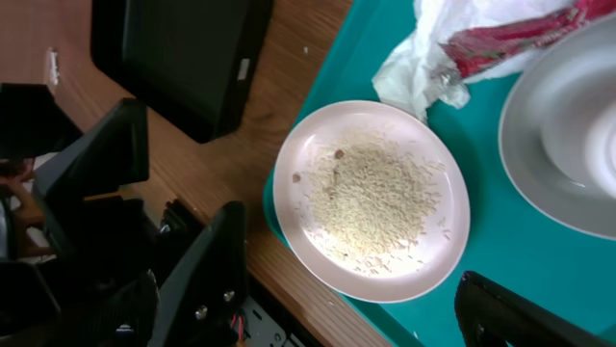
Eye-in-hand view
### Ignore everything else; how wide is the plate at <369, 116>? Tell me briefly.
18.5 centimeters or so.

